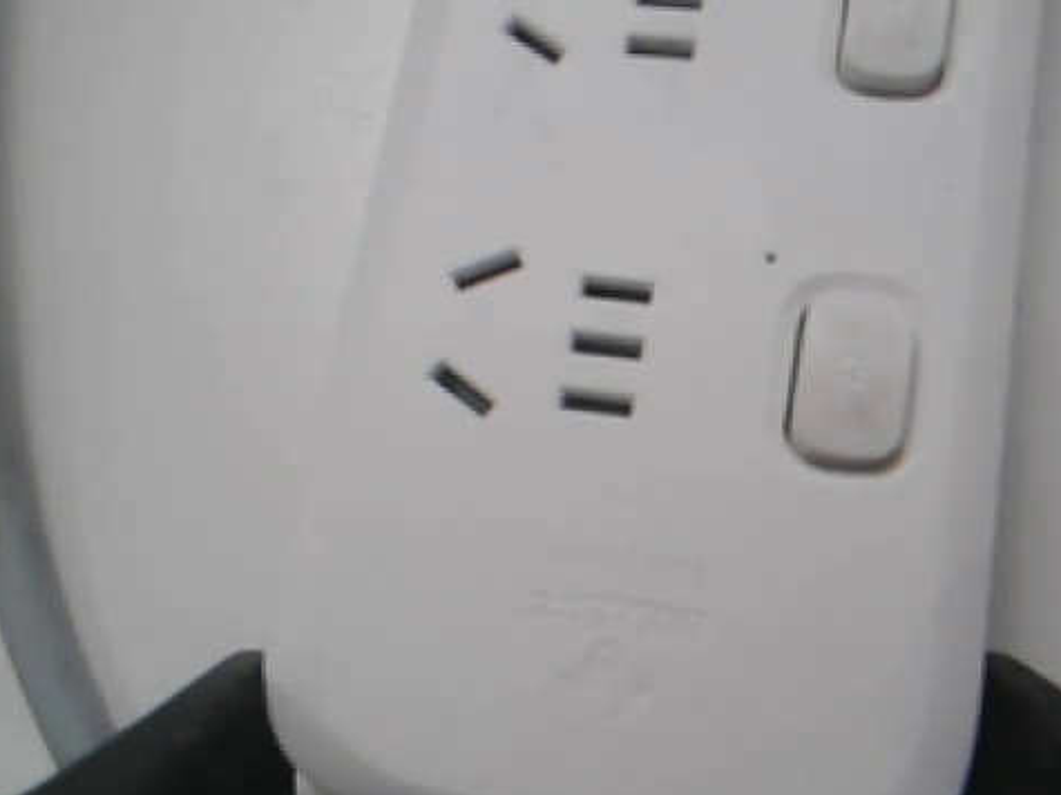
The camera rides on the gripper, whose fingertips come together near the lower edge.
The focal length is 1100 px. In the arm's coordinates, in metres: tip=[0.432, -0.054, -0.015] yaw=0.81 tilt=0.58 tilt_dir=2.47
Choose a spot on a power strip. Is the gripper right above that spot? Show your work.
Power strip: at (639, 557)
Where the gripper would land: (630, 779)
Error right in the picture ≈ 0.002 m
Error up in the picture ≈ 0.021 m
Picture right, in the arm's axes = (cos(yaw), sin(yaw)) = (cos(0.81), sin(0.81)) = (0.689, 0.724)
Picture up, in the arm's axes = (-sin(yaw), cos(yaw)) = (-0.724, 0.689)
Move = error right · picture right + error up · picture up = 0.002 · (0.689, 0.724) + 0.021 · (-0.724, 0.689) = (-0.014, 0.016) m
Target = tip + move = (0.432, -0.054) + (-0.014, 0.016) = (0.418, -0.038) m
Length of the move = √((-0.014)² + 0.016²) = 0.021 m
Lined up (within 0.02 m)? 0.021 ≥ 0.02, so no
